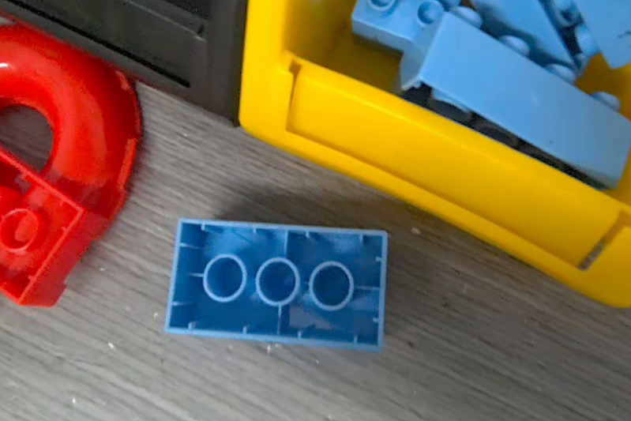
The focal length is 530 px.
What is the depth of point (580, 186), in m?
0.136
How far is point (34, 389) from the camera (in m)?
0.177
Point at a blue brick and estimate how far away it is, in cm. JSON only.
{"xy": [265, 280], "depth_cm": 16.1}
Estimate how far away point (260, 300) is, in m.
0.163
